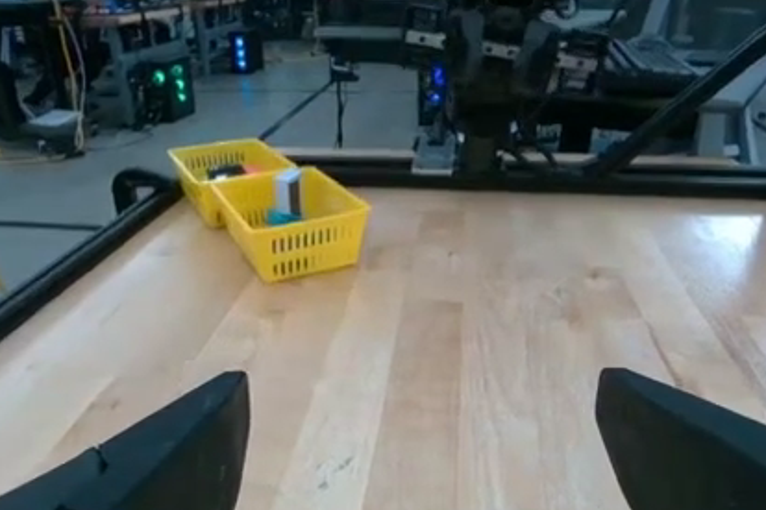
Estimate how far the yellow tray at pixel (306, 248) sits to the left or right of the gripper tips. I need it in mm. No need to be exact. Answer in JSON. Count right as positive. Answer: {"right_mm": -64}
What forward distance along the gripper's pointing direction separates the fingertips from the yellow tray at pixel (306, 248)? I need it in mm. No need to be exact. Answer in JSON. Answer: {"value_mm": 406}
